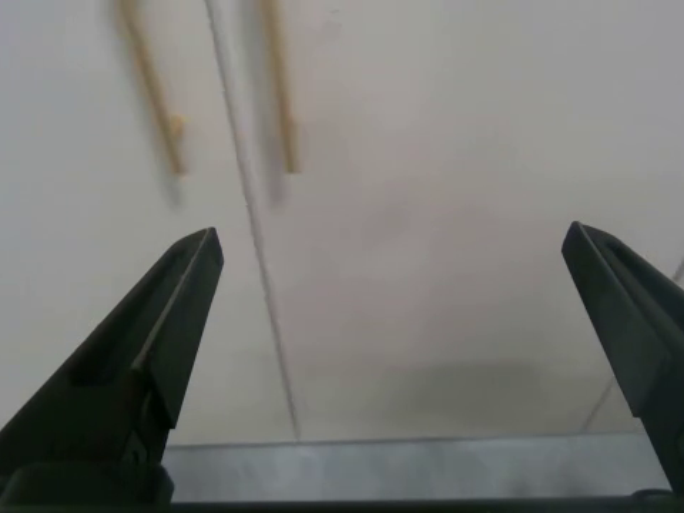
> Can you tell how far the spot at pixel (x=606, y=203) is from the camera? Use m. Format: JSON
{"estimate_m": 0.359}
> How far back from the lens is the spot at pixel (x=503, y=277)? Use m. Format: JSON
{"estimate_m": 0.417}
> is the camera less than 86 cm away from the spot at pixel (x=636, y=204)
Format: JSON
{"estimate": true}
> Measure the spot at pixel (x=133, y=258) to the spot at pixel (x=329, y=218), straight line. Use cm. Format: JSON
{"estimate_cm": 17.5}
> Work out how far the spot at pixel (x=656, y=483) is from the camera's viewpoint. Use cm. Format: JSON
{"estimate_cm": 69.3}
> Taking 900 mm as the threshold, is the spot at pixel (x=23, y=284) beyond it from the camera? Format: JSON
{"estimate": false}
